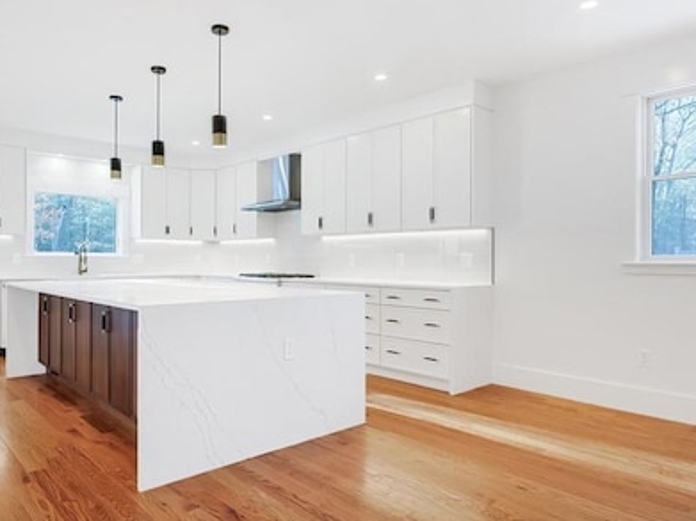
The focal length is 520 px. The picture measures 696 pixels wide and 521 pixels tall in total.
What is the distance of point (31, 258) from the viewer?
19.7 feet

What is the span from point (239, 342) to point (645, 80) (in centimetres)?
348

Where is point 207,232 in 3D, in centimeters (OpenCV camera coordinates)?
(-204, -41, 732)

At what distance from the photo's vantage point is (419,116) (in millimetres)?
4987

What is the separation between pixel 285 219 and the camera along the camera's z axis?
22.6 ft

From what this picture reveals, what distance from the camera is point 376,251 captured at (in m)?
5.80

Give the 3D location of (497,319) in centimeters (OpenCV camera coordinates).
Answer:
(131, 53, 480)

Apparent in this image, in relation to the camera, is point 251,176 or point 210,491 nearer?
point 210,491

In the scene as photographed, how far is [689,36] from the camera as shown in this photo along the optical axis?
3.86 metres

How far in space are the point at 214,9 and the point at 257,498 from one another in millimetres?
2771

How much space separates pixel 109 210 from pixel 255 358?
5.03 meters

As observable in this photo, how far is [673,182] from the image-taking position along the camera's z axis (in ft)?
13.1

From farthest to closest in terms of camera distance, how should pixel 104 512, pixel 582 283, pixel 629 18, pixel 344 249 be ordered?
1. pixel 344 249
2. pixel 582 283
3. pixel 629 18
4. pixel 104 512

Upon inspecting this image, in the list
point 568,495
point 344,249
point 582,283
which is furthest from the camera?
point 344,249

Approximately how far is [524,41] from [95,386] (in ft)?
12.3

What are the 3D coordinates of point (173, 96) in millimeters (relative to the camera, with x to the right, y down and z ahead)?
(-1624, -1513, 4686)

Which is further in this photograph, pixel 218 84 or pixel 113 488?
pixel 218 84

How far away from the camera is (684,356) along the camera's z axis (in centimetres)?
384

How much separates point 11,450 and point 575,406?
386cm

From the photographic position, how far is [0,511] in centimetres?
207

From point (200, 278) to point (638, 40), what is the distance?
5730mm

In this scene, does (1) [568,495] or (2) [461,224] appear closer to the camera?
(1) [568,495]

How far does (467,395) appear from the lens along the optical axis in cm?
434
